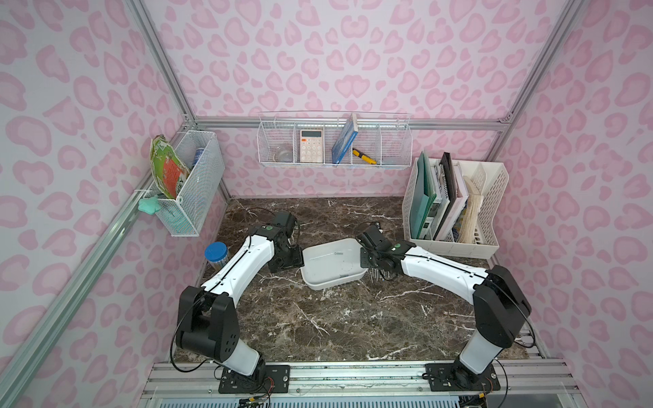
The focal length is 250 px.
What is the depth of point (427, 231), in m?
1.01
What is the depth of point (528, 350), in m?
0.81
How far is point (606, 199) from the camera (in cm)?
65.8
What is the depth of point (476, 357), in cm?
59.5
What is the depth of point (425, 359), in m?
0.79
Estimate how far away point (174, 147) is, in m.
0.84
